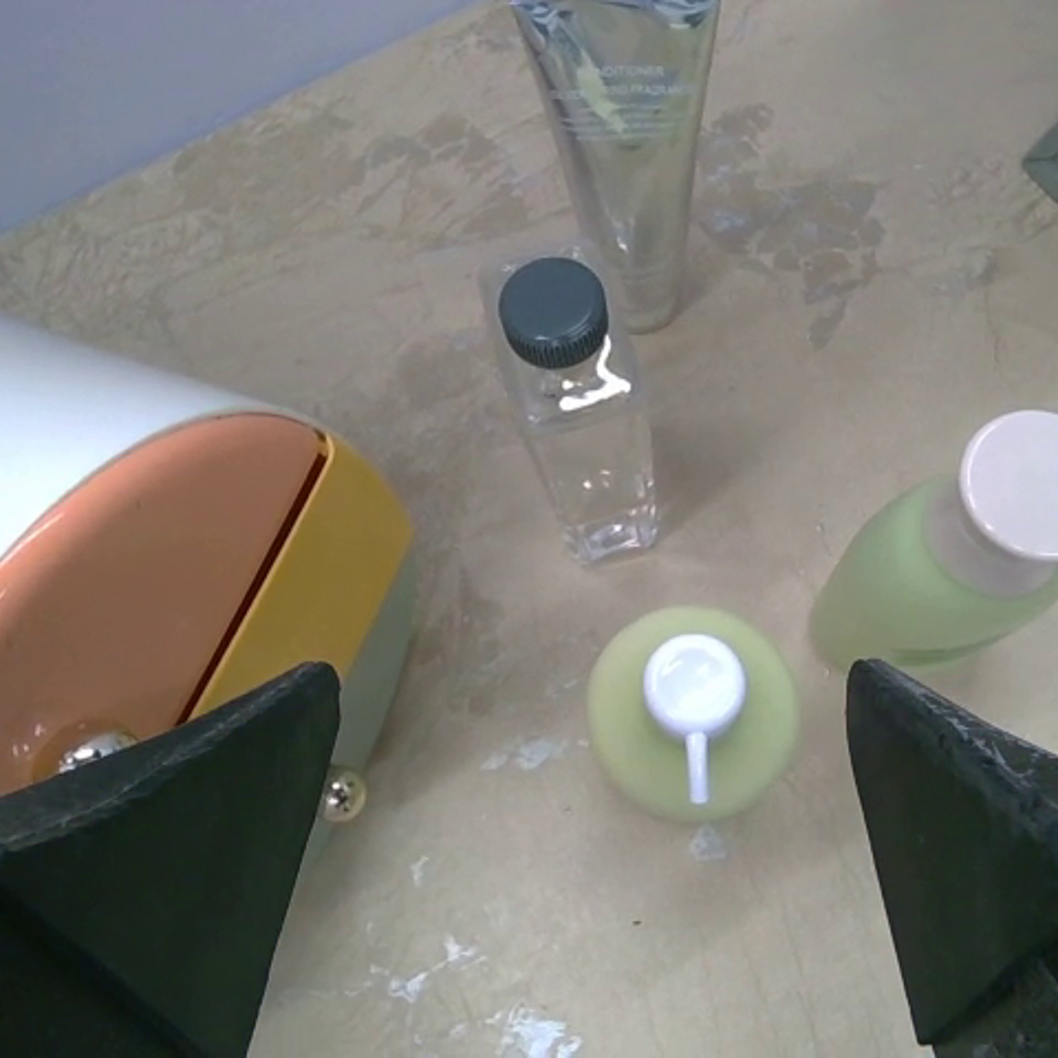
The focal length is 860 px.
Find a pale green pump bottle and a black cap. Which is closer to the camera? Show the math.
Pale green pump bottle: at (693, 710), depth: about 24.8 cm
Black cap: at (554, 311), depth: about 27.9 cm
Comparison: 24.8 < 27.9
Closer to the camera: pale green pump bottle
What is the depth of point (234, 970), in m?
0.11
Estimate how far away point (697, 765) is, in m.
0.24
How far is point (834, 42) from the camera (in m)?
0.54
